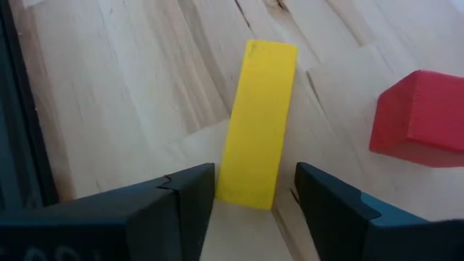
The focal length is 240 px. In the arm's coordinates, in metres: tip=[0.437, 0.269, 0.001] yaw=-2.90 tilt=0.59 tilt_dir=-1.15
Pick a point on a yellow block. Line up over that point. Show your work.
Yellow block: at (251, 155)
Where the gripper would land: (255, 173)
Error right in the picture ≈ -0.001 m
Error up in the picture ≈ 0.006 m
Picture right, in the arm's axes = (cos(yaw), sin(yaw)) = (cos(-2.90), sin(-2.90)) = (-0.971, -0.239)
Picture up, in the arm's axes = (-sin(yaw), cos(yaw)) = (0.239, -0.971)
Move = error right × picture right + error up × picture up = -0.001 × (-0.971, -0.239) + 0.006 × (0.239, -0.971) = (0.002, -0.006) m
Goal = tip + move = (0.437, 0.269) + (0.002, -0.006) = (0.439, 0.263) m
Distance to move = √(0.002² + (-0.006)²) = 0.006 m
Lined up to begin with (within 0.02 m)? 0.006 < 0.02, so yes
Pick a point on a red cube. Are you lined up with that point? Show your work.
Red cube: at (417, 130)
Where the gripper would land: (255, 173)
Error right in the picture ≈ 0.058 m
Error up in the picture ≈ 0.014 m
Picture right, in the arm's axes = (cos(yaw), sin(yaw)) = (cos(-2.90), sin(-2.90)) = (-0.971, -0.239)
Picture up, in the arm's axes = (-sin(yaw), cos(yaw)) = (0.239, -0.971)
Move = error right × picture right + error up × picture up = 0.058 × (-0.971, -0.239) + 0.014 × (0.239, -0.971) = (-0.053, -0.027) m
Goal = tip + move = (0.437, 0.269) + (-0.053, -0.027) = (0.384, 0.242) m
Distance to move = √((-0.053)² + (-0.027)²) = 0.059 m
Lined up (within 0.02 m)? 0.059 ≥ 0.02, so no
